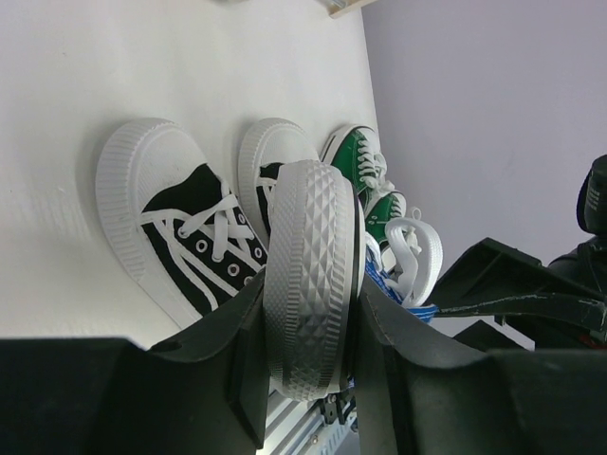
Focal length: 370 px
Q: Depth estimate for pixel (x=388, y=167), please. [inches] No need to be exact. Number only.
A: 31
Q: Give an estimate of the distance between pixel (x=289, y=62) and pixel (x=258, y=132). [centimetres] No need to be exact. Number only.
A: 16
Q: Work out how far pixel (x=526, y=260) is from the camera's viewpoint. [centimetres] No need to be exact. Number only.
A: 27
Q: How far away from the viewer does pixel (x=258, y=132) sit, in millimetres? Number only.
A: 362
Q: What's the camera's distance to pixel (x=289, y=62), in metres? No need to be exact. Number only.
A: 0.47
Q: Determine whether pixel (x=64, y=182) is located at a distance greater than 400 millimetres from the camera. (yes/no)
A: No
